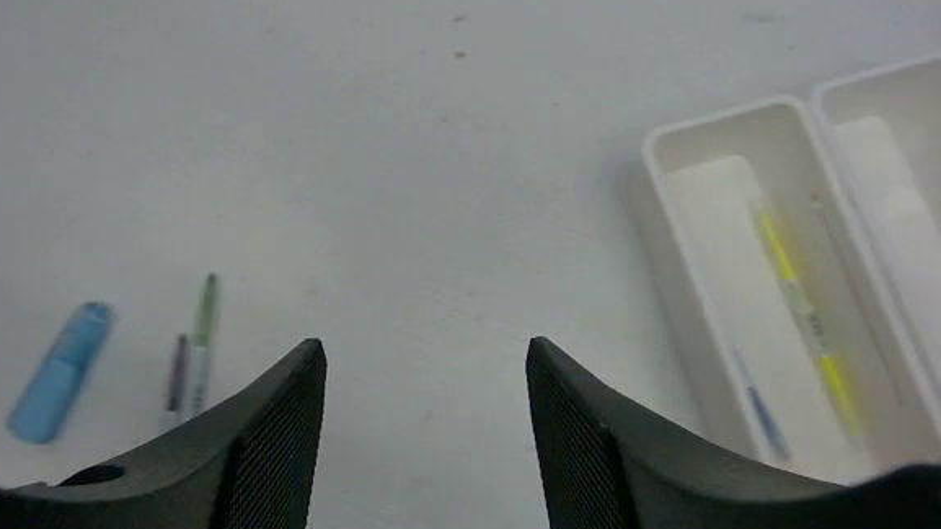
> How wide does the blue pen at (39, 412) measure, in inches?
Approximately 1.0 inches.
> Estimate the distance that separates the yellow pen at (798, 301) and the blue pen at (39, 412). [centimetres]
They're about 44.5 centimetres apart.
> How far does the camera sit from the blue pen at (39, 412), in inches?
14.2 inches from the camera.
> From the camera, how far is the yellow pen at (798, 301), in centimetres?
Maybe 37.7 centimetres.
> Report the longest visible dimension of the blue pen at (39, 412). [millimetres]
around 85 millimetres
